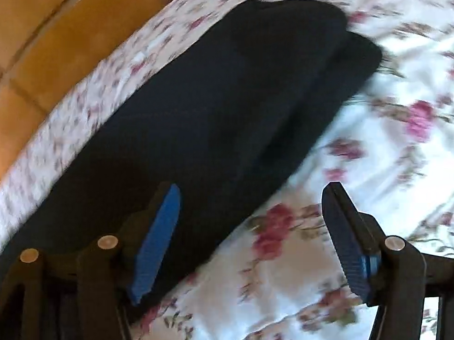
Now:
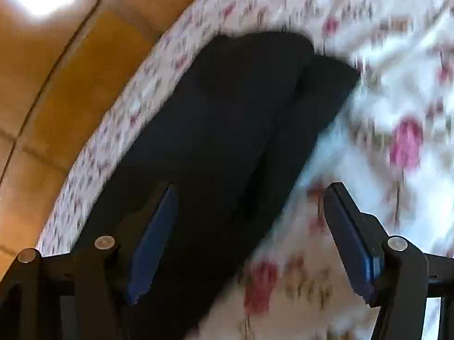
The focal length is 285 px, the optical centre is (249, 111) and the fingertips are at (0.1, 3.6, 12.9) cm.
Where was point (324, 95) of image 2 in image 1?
[351, 70]
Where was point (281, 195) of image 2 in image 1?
[302, 148]
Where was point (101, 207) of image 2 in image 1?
[89, 151]
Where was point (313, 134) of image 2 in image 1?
[338, 101]
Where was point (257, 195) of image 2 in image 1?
[279, 147]
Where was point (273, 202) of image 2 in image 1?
[294, 153]
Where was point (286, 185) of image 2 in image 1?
[308, 140]
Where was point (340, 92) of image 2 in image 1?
[366, 69]
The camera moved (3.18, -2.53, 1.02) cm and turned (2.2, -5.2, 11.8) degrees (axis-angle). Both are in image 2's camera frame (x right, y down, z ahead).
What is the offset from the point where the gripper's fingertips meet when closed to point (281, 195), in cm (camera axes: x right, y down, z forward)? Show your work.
Match in image 1: (302, 148)
Lens distortion: small
With the camera's turn undone = (302, 148) rotated by (-2.2, 5.2, -11.8) degrees = (337, 145)
Shift in x = 337 - 281 = 56 px
Pixels from centre = 337 - 249 = 88 px
Depth = (focal length * move right - pixels from centre * move ahead) / shift = (285 * 3.18 - 88 * 1.02) / 56 = (906.3 - 89.76) / 56 = 816.54 / 56 = 14.6 cm
Right of the camera ≈ 1.7 cm
Down from the camera ≈ 4.5 cm
From the fingertips = (right, down, depth) - fingertips = (1.7, 4.5, 14.6) - (0.1, 3.6, 12.9) = (1.6, 0.9, 1.7) cm
Between the fingers? maybe
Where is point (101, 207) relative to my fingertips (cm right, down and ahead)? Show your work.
Match in image 1: (89, 151)
Lens distortion: too large to triangulate
Depth ≈ 22.9 cm
Right of the camera ≈ -13.8 cm
Down from the camera ≈ 9.0 cm
From the fingertips = (right, down, depth) - fingertips = (-13.8, 9.0, 22.9) - (0.1, 3.6, 12.9) = (-13.9, 5.4, 10.0) cm
Between the fingers? no
